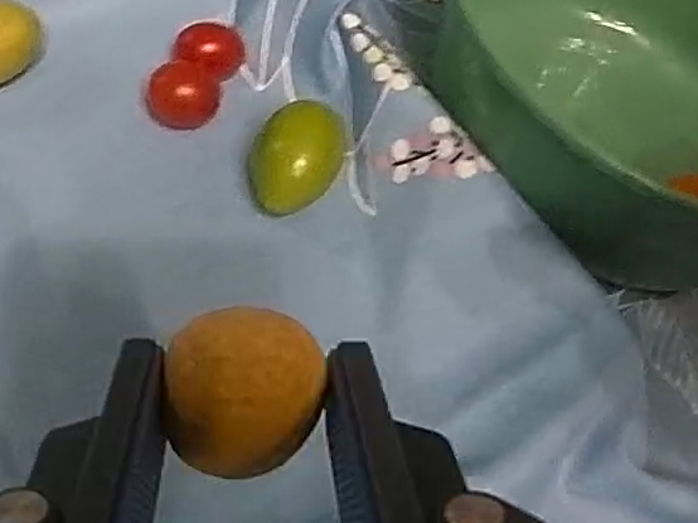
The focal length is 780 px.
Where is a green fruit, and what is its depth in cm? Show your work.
Pixel: (297, 151)
Opposite edges: (265, 210), (325, 106)
Size in pixels = √((325 - 265)² + (210 - 106)²) = 120 px
Physical size ≈ 4.5 cm
Depth = focal length × physical size / size in pixels = 780 × 4.5 / 120 = 29.2 cm
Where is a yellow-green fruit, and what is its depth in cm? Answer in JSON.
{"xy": [248, 373], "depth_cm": 10.7}
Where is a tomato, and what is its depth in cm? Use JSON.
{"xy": [185, 95], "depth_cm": 30.1}
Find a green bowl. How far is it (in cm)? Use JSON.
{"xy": [605, 54], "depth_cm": 37.5}
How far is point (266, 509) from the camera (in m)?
0.220
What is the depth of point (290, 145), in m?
0.279
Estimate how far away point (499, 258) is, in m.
0.262
